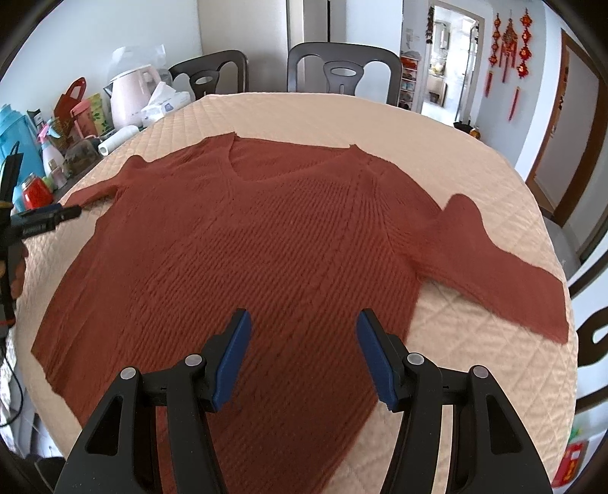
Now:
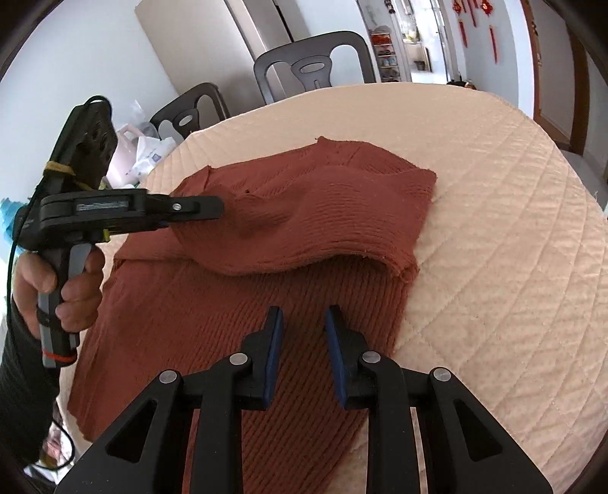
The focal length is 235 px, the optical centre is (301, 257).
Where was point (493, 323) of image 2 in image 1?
[471, 328]
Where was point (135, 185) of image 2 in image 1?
[139, 128]
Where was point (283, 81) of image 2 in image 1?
[307, 73]
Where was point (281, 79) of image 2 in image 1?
[306, 71]
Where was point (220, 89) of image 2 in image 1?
[248, 61]
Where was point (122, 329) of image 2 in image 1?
[122, 271]
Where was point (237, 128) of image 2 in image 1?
[260, 105]
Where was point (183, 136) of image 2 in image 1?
[197, 94]
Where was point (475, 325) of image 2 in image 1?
[459, 326]
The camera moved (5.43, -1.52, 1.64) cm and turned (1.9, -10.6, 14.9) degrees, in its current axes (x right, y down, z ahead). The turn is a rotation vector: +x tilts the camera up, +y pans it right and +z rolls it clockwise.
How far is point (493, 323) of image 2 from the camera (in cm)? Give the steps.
In image 1: (471, 328)
Lens distortion: too large to triangulate
Depth ~ 8.7 cm
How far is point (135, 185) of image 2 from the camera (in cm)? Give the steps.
In image 1: (139, 128)
Lens distortion: too large to triangulate
Depth ~ 57.8 cm
